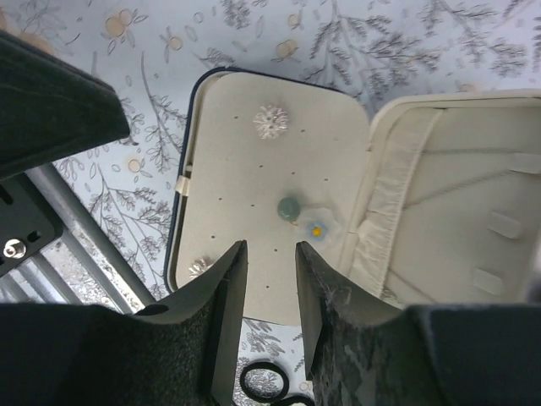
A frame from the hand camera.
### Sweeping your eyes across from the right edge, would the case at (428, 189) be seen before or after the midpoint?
before

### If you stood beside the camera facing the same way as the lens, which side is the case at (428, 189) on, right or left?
right

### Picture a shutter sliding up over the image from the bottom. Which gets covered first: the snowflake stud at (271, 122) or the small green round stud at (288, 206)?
the small green round stud

